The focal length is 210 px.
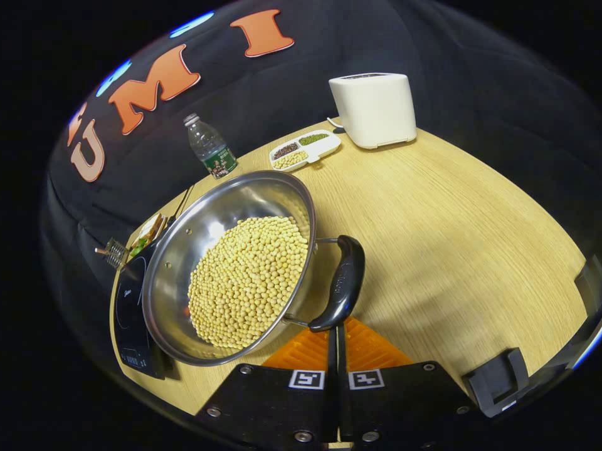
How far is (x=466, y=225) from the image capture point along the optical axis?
0.155 metres

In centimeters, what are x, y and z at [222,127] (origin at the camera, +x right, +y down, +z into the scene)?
(-27.1, -36.1, 55.2)

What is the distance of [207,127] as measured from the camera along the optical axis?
0.297m

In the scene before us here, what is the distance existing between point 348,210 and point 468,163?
209 millimetres

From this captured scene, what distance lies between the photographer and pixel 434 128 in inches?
21.40

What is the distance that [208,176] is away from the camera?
0.593 m

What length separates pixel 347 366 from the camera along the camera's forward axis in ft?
0.241

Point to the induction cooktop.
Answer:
(129, 313)

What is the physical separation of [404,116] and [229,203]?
1.026 ft

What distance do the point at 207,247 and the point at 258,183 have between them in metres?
0.137

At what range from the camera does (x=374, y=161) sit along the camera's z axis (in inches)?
11.42

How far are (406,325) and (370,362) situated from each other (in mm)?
73

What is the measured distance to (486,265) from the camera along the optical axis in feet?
0.392

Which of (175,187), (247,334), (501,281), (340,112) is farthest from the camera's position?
(175,187)

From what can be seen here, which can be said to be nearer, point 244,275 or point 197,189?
point 244,275

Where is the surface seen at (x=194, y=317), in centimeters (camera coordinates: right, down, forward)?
(-14.6, 13.2, 21.2)

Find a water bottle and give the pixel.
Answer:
(211,147)

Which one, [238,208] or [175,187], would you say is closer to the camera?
[238,208]

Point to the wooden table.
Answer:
(464, 238)

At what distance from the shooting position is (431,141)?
0.910ft

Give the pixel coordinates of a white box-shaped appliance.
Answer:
[374, 109]
